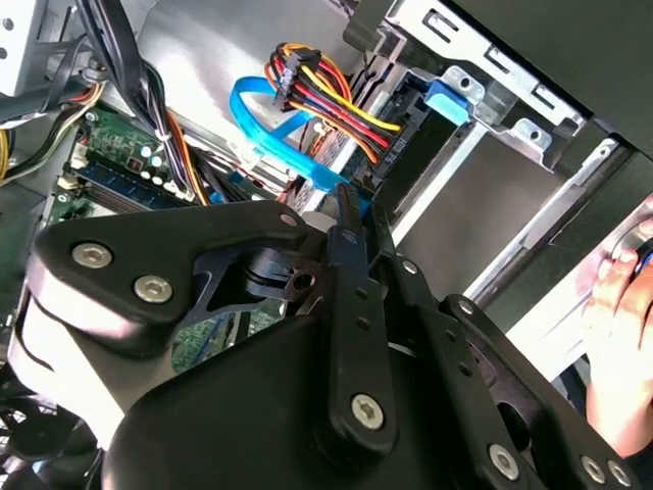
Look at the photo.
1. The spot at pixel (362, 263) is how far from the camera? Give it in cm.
11.3cm
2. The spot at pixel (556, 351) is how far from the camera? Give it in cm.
42.5cm
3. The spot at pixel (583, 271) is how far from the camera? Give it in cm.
37.9cm
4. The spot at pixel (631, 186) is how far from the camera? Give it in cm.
15.0cm
